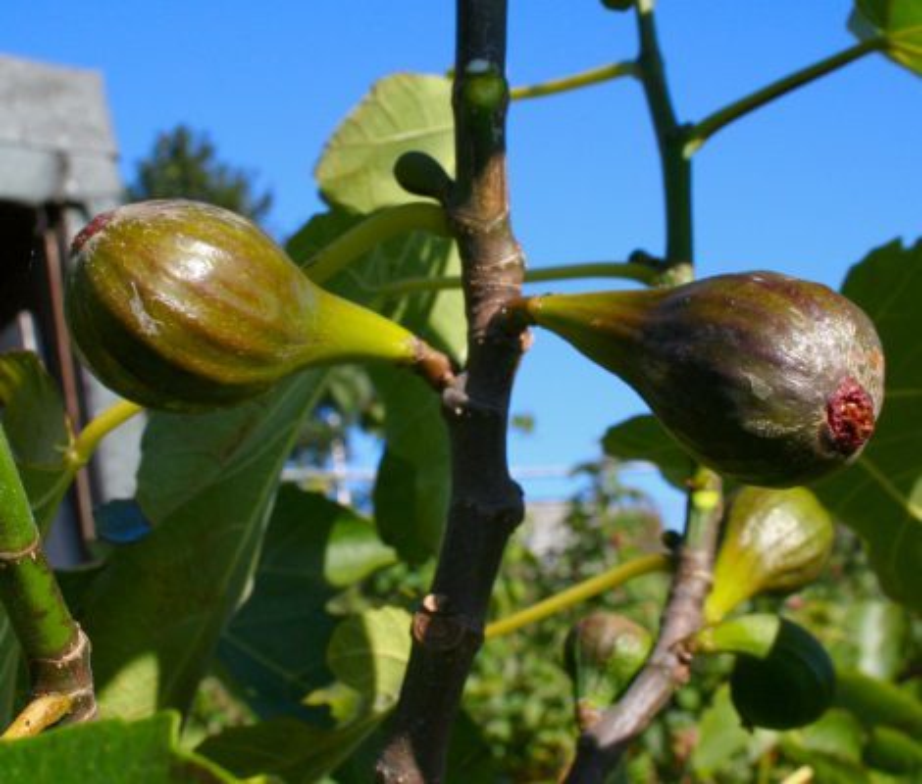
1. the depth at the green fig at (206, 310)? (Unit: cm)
I'd say 46.5 centimetres.
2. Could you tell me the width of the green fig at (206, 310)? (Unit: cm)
That'd be about 4.0 centimetres.
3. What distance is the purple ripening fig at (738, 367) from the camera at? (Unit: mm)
Its depth is about 455 millimetres.
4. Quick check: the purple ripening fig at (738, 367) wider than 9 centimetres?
no
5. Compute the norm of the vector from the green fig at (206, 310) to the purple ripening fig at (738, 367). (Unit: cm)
Roughly 10.5 centimetres in a straight line.
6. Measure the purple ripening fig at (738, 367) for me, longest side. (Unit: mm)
73 millimetres, roughly.
